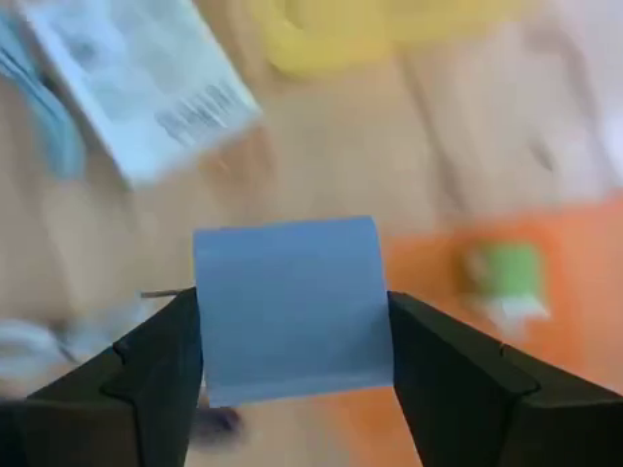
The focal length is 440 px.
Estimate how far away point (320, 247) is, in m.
0.100
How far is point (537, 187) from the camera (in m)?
0.278
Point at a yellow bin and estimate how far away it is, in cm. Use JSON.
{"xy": [324, 34], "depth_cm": 26.6}
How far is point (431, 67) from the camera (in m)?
0.269
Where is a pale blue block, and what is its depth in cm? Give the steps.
Location: (292, 281)
Edges: (285, 222), (301, 395)
Apparent size = √((301 - 285)² + (395 - 222)²) = 174 px
Physical size ≈ 3.8 cm
Distance from the camera = focal length × physical size / apparent size = 440 × 3.8 / 174 = 9.6 cm
